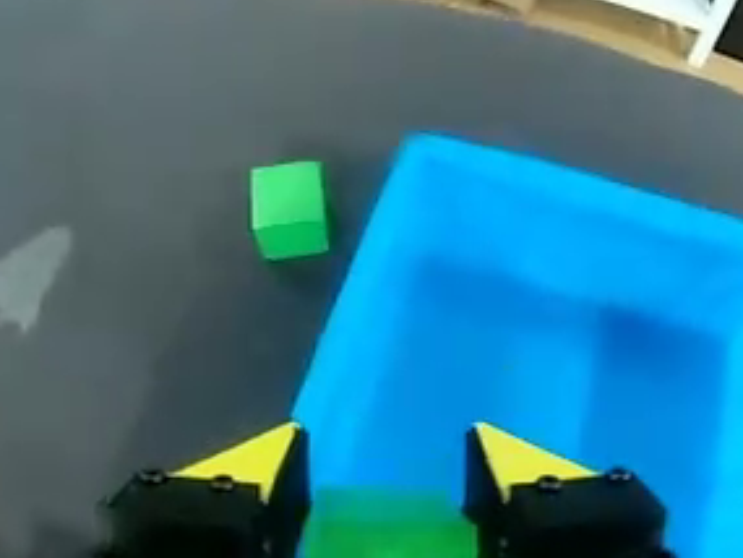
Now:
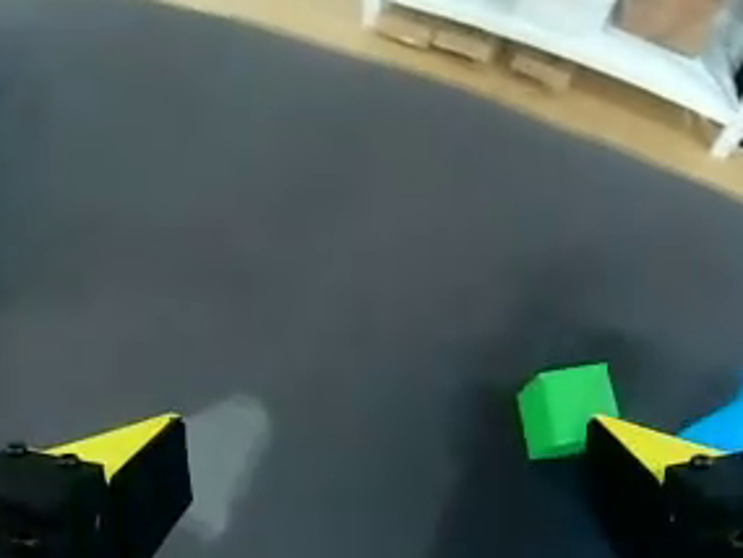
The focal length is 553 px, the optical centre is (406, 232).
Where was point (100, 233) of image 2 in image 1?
out of view
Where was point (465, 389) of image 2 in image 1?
[218, 203]
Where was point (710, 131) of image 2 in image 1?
[685, 39]
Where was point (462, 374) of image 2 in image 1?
[218, 191]
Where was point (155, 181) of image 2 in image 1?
[28, 88]
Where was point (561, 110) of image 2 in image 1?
[527, 28]
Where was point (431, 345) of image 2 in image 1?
[197, 171]
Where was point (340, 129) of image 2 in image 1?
[165, 24]
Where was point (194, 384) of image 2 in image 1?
[27, 222]
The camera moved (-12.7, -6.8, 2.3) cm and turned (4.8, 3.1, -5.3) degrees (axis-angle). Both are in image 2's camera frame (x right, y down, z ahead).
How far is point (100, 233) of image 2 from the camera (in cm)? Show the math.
In image 1: out of view, so can't triangulate
Depth ≈ 24.4 cm
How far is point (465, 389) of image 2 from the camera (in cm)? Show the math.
In image 1: (218, 203)
Lens distortion: too large to triangulate
Depth ≈ 22.5 cm
